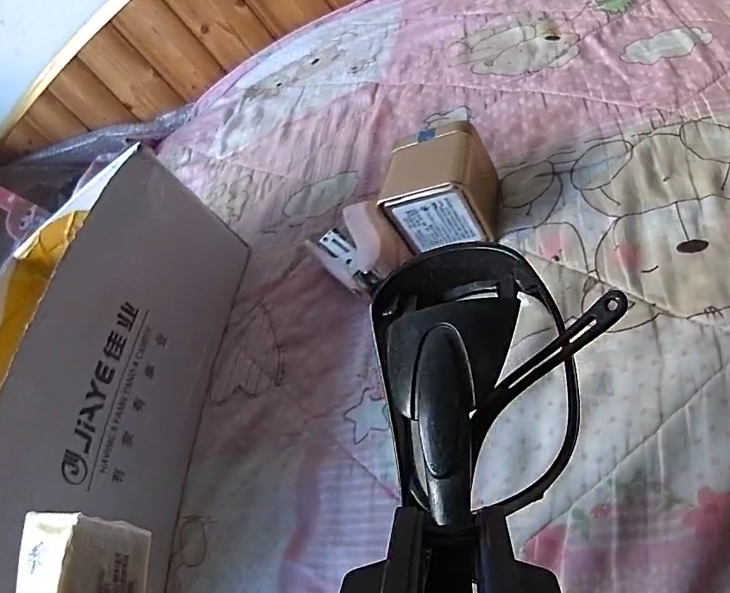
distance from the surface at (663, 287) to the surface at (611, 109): 5.5 inches
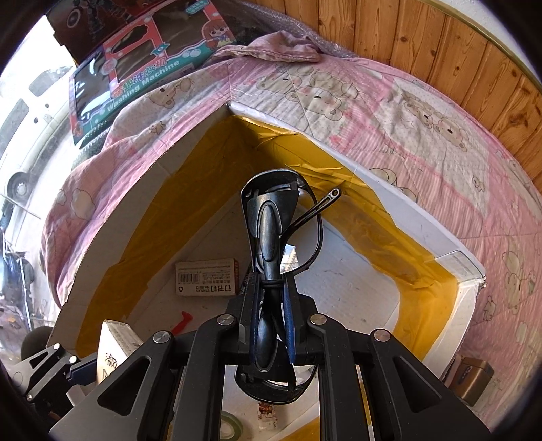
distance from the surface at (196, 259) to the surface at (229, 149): 5.0 inches
